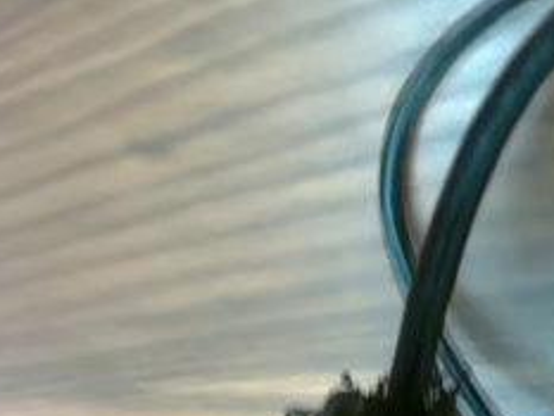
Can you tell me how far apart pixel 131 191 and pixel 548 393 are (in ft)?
0.353

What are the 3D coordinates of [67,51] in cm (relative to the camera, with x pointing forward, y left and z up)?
(19.0, 4.8, 3.7)

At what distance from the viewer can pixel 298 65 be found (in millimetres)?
166

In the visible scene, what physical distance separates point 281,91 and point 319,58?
0.47 inches

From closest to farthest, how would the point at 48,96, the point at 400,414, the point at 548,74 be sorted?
the point at 400,414 < the point at 548,74 < the point at 48,96

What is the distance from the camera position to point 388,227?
0.168 m

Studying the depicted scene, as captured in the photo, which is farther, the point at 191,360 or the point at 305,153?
the point at 191,360

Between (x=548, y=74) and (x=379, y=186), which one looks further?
(x=379, y=186)

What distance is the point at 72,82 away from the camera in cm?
19.2

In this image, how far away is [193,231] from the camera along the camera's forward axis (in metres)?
0.191

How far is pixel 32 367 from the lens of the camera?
0.227m

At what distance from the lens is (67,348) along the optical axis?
0.219m

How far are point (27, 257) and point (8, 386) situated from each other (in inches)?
1.63

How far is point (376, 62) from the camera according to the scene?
0.519 feet

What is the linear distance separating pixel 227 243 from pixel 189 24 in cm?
5.1

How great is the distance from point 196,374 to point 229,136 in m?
0.064

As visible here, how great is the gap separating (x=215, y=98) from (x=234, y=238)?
3.3 cm

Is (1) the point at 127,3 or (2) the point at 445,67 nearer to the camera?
(2) the point at 445,67

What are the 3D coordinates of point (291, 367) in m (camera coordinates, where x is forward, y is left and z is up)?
(0.191, -0.004, -0.038)

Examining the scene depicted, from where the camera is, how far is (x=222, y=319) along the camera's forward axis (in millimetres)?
195

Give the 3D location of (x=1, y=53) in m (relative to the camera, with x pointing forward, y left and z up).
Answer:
(0.198, 0.066, 0.038)

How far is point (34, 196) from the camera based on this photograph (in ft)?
0.682

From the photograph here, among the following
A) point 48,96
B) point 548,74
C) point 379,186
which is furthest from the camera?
point 48,96
